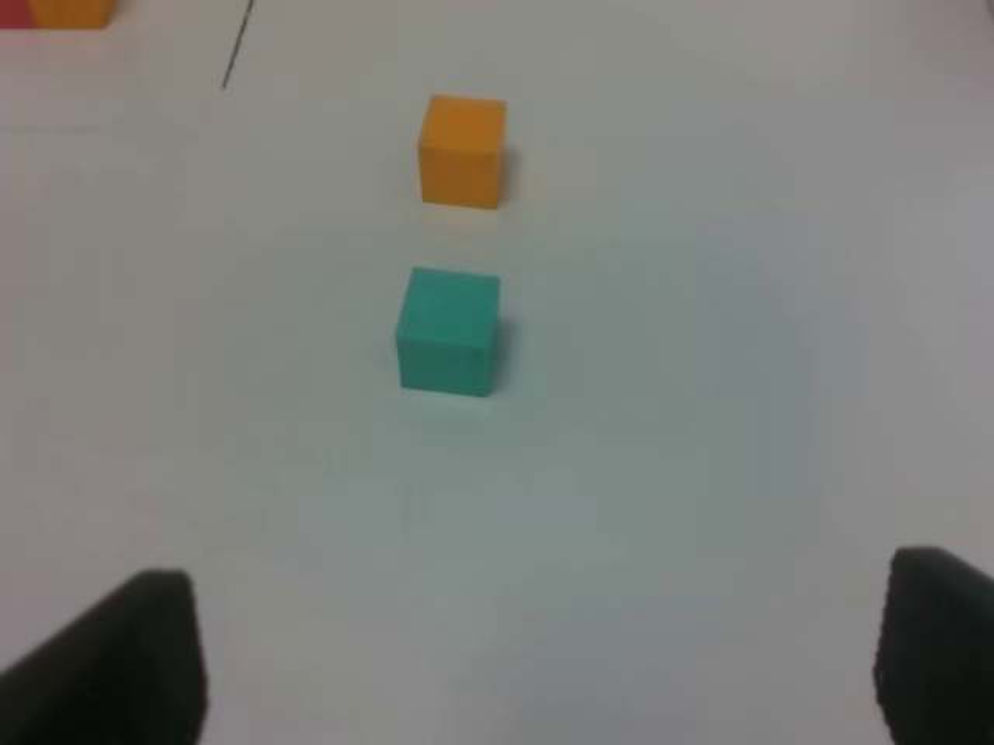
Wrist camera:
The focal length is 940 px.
In this image, how far are the gripper's fingertips from the green cube at (x=448, y=329), in mm? Roughly is fine. Answer: Approximately 289 mm.
